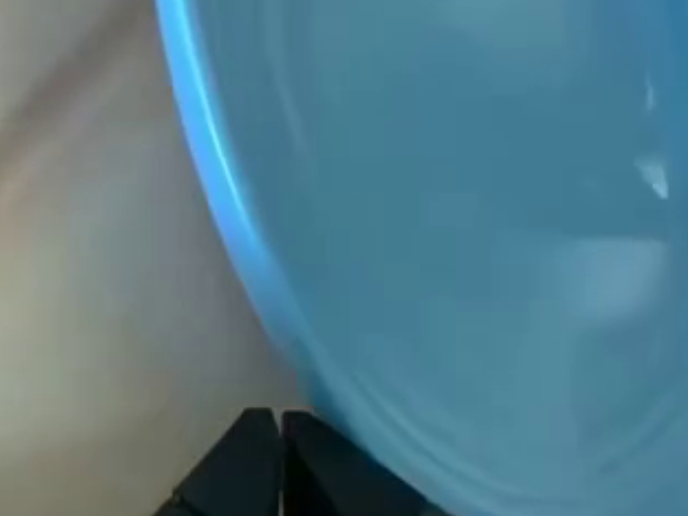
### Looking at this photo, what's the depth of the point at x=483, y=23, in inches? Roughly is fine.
7 in

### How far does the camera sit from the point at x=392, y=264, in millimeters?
165 mm

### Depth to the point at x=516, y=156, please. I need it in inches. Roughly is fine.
8 in

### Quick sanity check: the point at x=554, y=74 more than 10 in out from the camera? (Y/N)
N

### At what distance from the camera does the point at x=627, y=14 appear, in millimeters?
224 mm

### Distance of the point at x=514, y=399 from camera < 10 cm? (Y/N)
N

